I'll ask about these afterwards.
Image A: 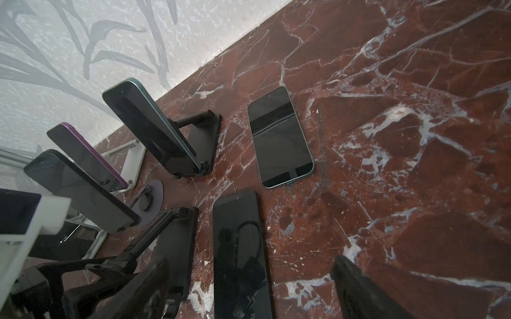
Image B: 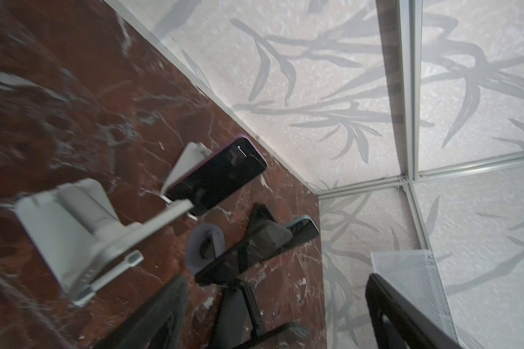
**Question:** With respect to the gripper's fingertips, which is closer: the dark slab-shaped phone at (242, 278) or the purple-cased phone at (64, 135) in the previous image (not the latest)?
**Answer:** the dark slab-shaped phone

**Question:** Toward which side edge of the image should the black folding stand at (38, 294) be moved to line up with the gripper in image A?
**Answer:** right

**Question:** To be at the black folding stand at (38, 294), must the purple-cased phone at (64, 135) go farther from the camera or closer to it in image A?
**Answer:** closer

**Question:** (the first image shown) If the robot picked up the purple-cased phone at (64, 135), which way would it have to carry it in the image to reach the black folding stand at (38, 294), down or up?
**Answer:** down

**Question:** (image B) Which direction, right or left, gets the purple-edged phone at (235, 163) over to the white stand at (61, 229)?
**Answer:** left

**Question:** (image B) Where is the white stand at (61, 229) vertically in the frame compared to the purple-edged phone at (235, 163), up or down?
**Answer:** down

